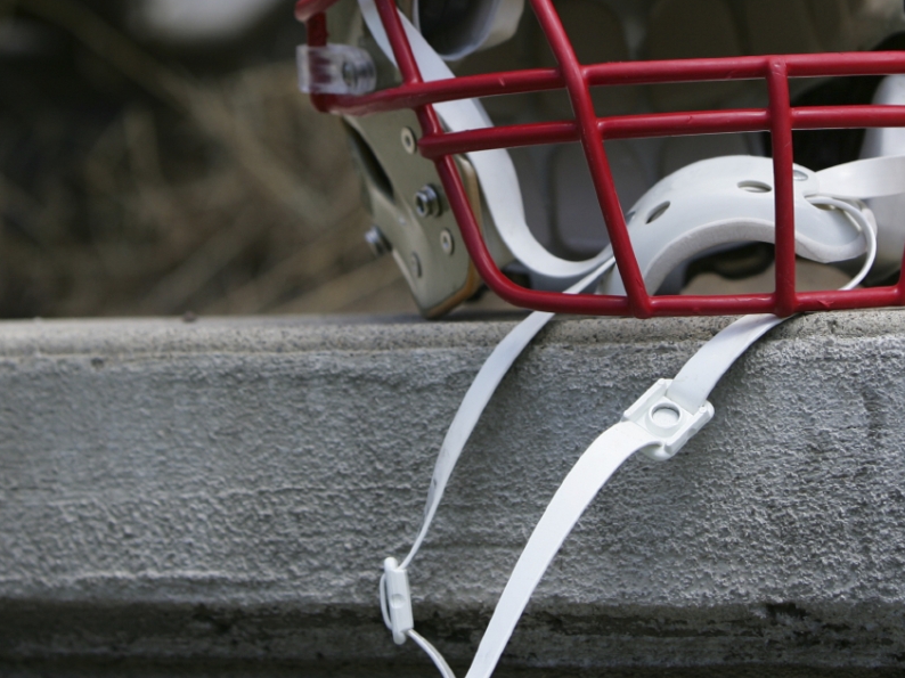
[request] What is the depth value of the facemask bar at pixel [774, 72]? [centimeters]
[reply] It's roughly 77.2 centimeters from the lens.
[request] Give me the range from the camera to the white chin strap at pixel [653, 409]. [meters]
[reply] Estimated at 0.753 meters.
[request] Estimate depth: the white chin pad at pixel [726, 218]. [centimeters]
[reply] The camera is 80.2 centimeters from the white chin pad at pixel [726, 218].
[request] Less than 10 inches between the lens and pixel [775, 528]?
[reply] nope
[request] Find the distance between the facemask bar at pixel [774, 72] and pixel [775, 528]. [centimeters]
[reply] Close to 14.7 centimeters.
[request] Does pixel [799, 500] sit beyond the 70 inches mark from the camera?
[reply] nope
